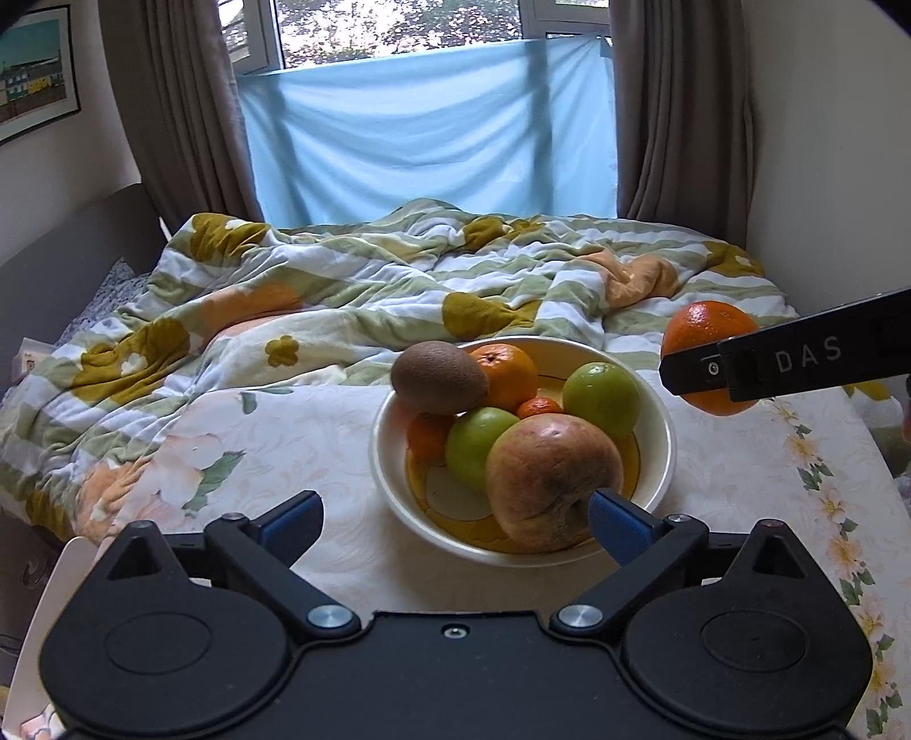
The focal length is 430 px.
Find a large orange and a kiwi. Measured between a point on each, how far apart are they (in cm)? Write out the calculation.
Large orange: at (704, 322), depth ≈ 15.9 cm
Kiwi: at (434, 376), depth ≈ 24.9 cm
Offset across the image ≈ 12.1 cm
Depth offset = 24.9 - 15.9 = 9.0 cm
Distance = sqrt(offset across the image^2 + depth offset^2) = sqrt(12.1^2 + 9.0^2) = 15.1 cm
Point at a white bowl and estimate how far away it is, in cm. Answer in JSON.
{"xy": [555, 358], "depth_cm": 32.6}
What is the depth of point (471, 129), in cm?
119.4
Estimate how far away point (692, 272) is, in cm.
81.3
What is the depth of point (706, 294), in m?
0.75
